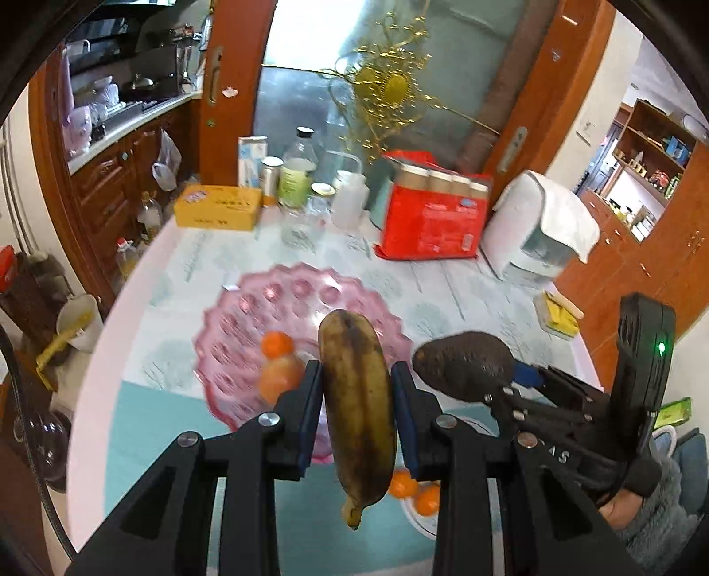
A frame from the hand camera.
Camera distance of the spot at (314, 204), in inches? 23.3
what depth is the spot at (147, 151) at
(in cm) 106.1
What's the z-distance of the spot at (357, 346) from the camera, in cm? 11.4
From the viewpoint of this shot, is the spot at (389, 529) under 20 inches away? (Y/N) Y
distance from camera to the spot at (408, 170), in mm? 480
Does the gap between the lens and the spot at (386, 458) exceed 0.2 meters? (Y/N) N
